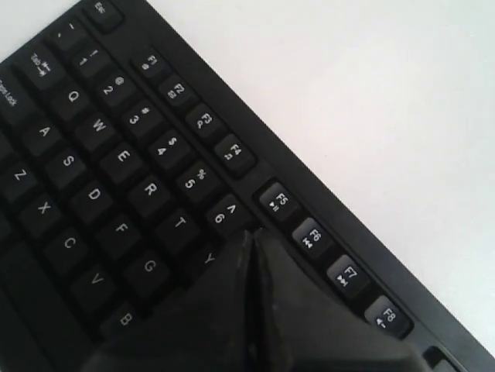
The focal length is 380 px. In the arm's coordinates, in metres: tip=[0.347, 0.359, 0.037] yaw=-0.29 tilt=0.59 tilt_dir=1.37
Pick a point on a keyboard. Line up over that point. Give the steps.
Keyboard: pixel (136, 162)
Spot straight below the gripper: (253, 273)
Offset right in the picture: about -0.051 m
Offset up in the picture: about 0.044 m
Picture right, in the arm's axes = (cos(yaw), sin(yaw)) = (cos(-0.29), sin(-0.29)) = (0.958, -0.286)
Picture up, in the arm's axes = (-sin(yaw), cos(yaw)) = (0.286, 0.958)
Move = offset right * picture right + offset up * picture up = -0.051 * (0.958, -0.286) + 0.044 * (0.286, 0.958) = (-0.036, 0.057) m
Goal = tip + move = (0.347, 0.359) + (-0.036, 0.057) = (0.311, 0.416) m
Distance to move = sqrt((-0.036)^2 + 0.057^2) = 0.067 m
Lined up before the move (within 0.02 m)? 0.067 >= 0.02, so no
